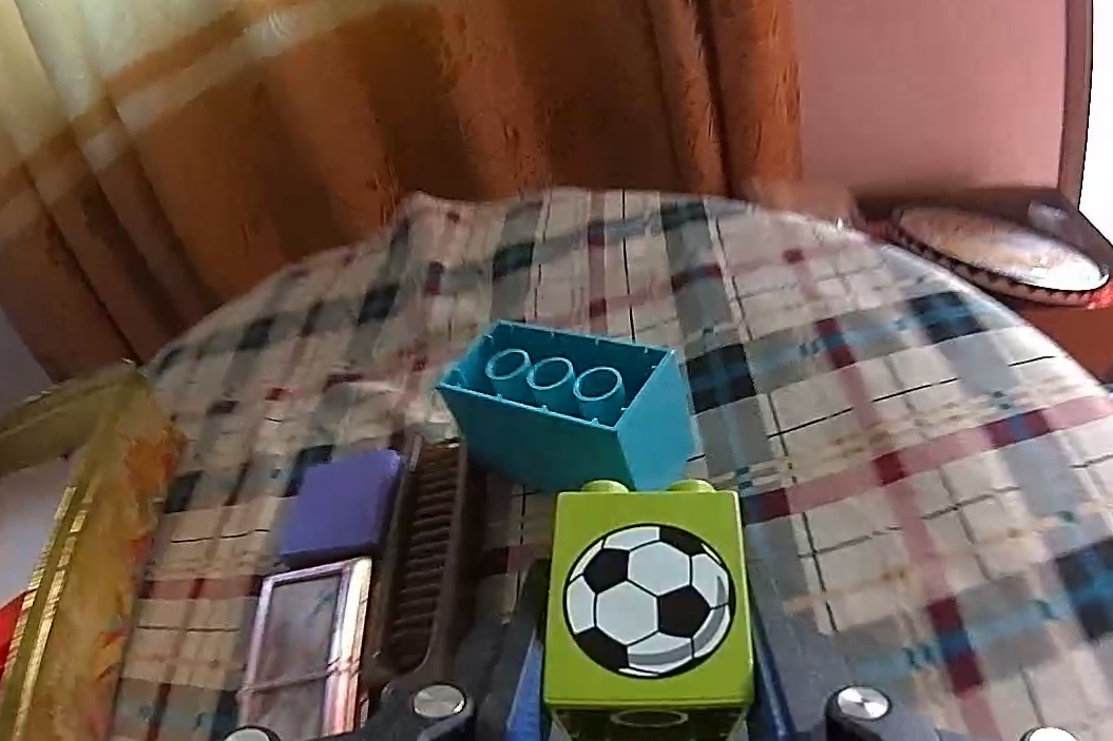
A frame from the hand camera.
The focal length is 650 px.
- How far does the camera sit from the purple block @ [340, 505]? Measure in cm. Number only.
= 18.9
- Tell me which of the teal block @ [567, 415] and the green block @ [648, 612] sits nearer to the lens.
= green block
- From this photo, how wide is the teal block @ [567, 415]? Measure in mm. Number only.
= 46
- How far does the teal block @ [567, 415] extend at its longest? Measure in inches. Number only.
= 3.0
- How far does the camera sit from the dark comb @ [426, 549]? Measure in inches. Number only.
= 6.9
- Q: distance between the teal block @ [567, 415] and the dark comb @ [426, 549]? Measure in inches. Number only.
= 2.3
